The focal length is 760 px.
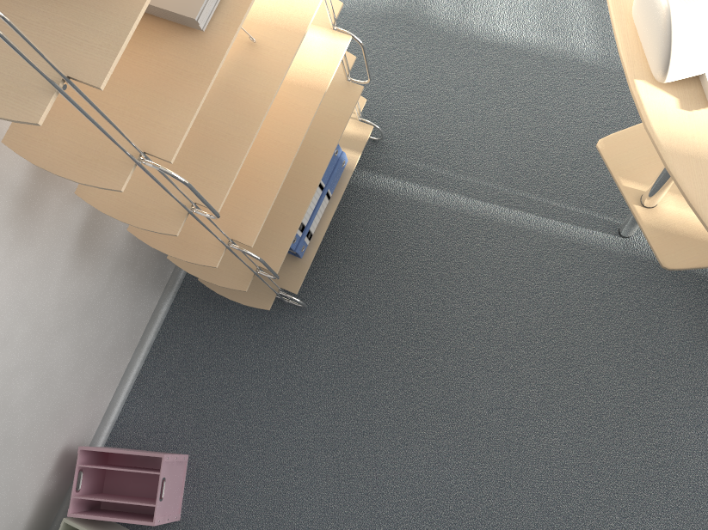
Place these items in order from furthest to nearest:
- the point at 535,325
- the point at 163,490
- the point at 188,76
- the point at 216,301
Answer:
the point at 216,301 → the point at 535,325 → the point at 163,490 → the point at 188,76

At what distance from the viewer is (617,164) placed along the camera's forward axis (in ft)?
6.51

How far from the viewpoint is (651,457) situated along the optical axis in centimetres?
206

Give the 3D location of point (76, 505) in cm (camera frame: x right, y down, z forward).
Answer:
(-75, 65, 206)

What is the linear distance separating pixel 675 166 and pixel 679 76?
0.18 metres

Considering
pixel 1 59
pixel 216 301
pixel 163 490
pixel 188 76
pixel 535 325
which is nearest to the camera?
pixel 1 59

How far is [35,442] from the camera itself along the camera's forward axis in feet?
6.39

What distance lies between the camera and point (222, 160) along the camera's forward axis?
4.82ft

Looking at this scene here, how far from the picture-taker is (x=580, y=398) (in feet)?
6.96

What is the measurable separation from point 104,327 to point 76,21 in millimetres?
1218

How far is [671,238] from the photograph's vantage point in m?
1.92

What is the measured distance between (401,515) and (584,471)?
1.69ft

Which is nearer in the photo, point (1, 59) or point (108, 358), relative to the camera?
point (1, 59)

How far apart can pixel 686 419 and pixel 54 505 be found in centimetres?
178

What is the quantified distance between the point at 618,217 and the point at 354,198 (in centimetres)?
78

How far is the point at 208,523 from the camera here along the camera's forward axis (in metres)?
2.16

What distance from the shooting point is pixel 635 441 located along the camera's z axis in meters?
2.07

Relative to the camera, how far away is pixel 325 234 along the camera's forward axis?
2334 mm

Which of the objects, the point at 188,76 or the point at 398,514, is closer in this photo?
the point at 188,76

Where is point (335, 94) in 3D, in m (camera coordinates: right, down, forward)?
(-0.05, -0.45, 2.02)

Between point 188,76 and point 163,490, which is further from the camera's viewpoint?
point 163,490

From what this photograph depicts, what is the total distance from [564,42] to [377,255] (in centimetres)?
89

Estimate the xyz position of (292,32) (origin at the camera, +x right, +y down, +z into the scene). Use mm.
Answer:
(-123, -462, 1518)
